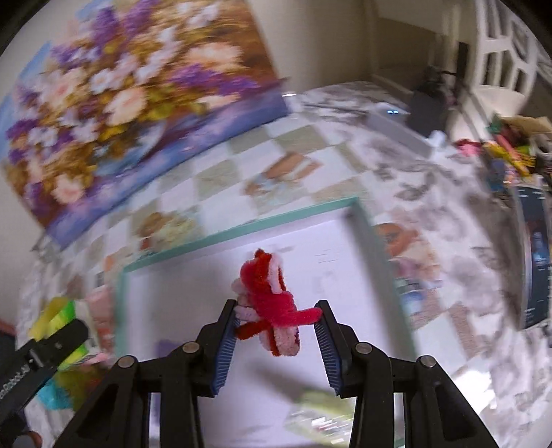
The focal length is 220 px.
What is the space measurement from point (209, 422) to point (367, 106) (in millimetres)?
504

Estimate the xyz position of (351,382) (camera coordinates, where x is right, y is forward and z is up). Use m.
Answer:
(0.025, 0.056, -0.051)

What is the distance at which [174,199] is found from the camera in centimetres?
31.2

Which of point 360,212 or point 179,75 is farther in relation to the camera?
point 179,75

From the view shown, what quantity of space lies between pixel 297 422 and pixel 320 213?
203 mm

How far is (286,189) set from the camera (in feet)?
0.888

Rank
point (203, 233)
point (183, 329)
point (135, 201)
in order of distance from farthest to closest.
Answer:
point (135, 201) → point (203, 233) → point (183, 329)

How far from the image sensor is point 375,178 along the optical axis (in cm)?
25.3

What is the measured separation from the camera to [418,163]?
252mm

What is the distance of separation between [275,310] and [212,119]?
33.2cm

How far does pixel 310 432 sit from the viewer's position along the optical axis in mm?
128

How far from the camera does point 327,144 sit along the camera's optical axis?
0.298 meters

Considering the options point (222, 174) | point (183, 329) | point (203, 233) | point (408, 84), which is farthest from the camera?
point (408, 84)

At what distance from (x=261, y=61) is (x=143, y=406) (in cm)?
40.7

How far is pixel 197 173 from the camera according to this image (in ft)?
1.078

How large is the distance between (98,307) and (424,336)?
16.80 inches

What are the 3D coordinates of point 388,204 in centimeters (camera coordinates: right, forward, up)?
(12.7, 23.0, 2.5)

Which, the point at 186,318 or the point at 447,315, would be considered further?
the point at 186,318

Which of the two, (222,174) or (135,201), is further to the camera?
(135,201)

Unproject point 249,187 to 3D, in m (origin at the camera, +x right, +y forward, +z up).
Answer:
(-0.035, 0.286, 0.048)

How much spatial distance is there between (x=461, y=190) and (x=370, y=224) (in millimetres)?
166

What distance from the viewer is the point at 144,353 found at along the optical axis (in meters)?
0.195

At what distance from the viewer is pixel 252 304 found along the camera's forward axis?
102 mm
